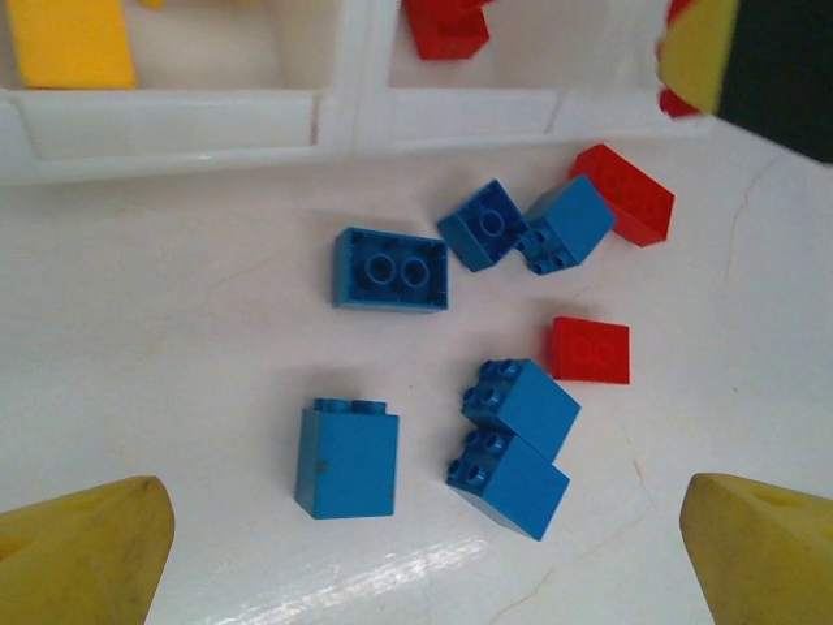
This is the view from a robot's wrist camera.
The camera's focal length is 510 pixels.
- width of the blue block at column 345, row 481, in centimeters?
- Around 4.0 centimeters across.
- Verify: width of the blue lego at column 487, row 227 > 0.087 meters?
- No.
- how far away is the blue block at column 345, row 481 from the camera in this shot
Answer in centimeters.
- Roughly 19.0 centimeters from the viewpoint.
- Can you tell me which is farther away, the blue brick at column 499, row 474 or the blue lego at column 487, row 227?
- The more distant is the blue lego.
